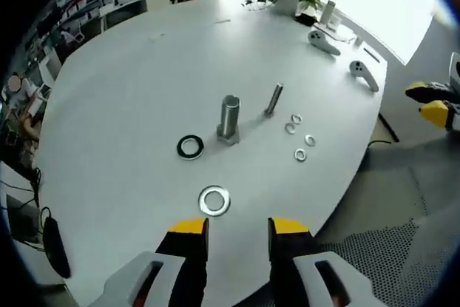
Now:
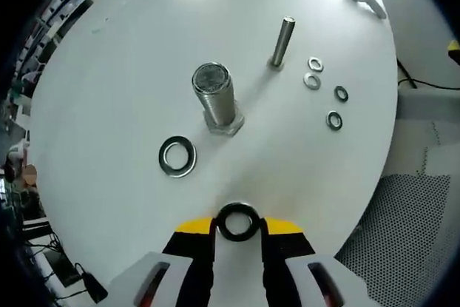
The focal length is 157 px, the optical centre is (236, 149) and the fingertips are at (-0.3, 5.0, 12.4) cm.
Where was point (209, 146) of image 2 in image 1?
[213, 147]
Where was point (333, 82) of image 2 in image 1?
[306, 133]
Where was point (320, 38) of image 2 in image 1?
[307, 102]
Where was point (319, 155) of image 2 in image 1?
[283, 174]
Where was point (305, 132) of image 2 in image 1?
[276, 157]
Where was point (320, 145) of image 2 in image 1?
[286, 169]
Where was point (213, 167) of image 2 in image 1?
[212, 161]
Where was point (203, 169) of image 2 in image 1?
[205, 160]
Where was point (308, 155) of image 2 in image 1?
[276, 172]
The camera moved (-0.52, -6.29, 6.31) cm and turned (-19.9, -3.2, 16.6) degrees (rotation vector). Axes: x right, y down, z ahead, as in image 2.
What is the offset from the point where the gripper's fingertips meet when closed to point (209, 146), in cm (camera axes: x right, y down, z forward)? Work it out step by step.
In image 1: (213, 147)
Lens distortion: small
Corrected for the turn = (213, 147) rotated by (19.9, 3.2, -16.6) degrees = (213, 97)
Parallax in y = 97 - 146 = -49 px
Pixels from centre = 97 - 149 = -52 px
Depth = (focal length · move down - pixels from centre · move ahead) / parallax = (157 · (-6.29) - (-52) · 6.31) / (-49) = (-987.53 - (-328.12)) / (-49) = -659.41 / (-49) = 13.5 cm
Right of the camera = (x - centre x) · depth / focal length = (209 - 236) · 13.5 / 157 = -2.3 cm
Down from the camera = (y - centre y) · depth / focal length = (146 - 149) · 13.5 / 157 = -0.3 cm
From the fingertips = (right, down, depth) - fingertips = (-2.3, -0.3, 13.5) - (-0.3, 5.0, 12.4) = (-2.0, -5.3, 1.1) cm
Would closing now pinch that exact spot? no
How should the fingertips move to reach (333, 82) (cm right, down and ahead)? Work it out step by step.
In image 1: (306, 133)
Lens distortion: too large to triangulate
Estimated depth ≈ 14.0 cm
Right of the camera ≈ 10.9 cm
Down from the camera ≈ -7.5 cm
From the fingertips = (right, down, depth) - fingertips = (10.9, -7.5, 14.0) - (-0.3, 5.0, 12.4) = (11.2, -12.5, 1.6) cm
Would closing now pinch that exact spot? no
